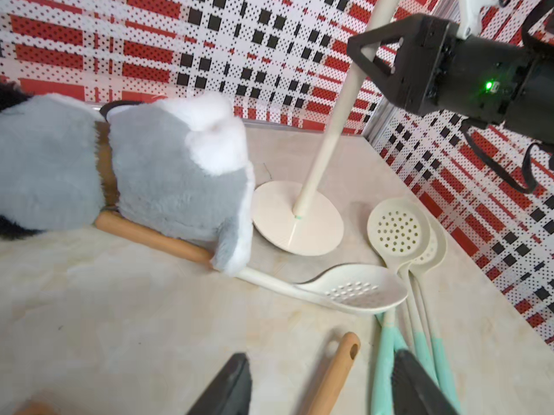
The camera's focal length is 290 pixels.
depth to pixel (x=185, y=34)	481 millimetres
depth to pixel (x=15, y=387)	232 millimetres
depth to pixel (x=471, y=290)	479 millimetres
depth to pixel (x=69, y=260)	299 millimetres
